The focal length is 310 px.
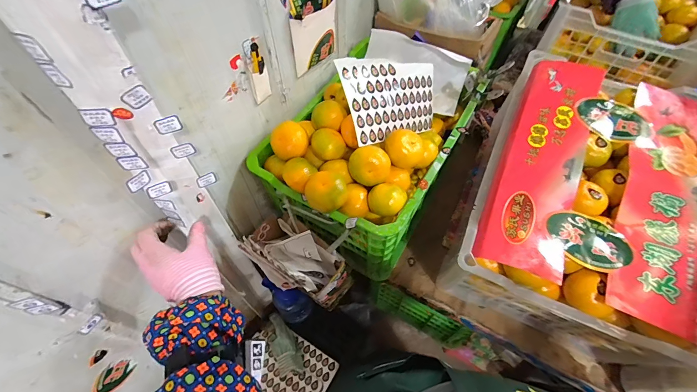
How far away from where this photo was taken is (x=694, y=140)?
0.540 m

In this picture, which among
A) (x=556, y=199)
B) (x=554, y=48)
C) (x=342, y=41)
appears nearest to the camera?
(x=556, y=199)

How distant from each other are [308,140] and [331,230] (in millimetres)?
178

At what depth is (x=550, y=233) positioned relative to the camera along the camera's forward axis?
19.27 inches

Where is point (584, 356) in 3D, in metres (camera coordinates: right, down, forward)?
(0.438, 0.299, 0.584)

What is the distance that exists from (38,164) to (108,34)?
0.146 m

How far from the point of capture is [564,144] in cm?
54.9

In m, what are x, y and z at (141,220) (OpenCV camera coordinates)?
(-0.294, 0.034, 0.446)

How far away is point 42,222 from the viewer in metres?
0.333

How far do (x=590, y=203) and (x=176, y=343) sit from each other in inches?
24.58

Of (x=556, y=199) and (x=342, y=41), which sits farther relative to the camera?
(x=342, y=41)

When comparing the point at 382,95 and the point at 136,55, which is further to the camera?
the point at 382,95

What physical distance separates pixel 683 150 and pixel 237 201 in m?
0.804

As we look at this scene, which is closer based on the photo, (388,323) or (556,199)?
(556,199)

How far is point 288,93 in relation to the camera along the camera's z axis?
618 mm

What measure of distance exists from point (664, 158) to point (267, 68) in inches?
26.90

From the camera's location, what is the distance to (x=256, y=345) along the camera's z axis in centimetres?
40.3

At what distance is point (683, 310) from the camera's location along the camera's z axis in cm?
42.5

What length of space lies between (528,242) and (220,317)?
0.443 meters

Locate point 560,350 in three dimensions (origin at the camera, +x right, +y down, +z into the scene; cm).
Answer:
(40.5, 29.4, 59.8)

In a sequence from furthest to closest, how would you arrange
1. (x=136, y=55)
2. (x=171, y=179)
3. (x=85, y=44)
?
(x=171, y=179), (x=136, y=55), (x=85, y=44)

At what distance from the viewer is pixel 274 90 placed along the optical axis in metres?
0.572

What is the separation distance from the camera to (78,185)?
0.350 metres
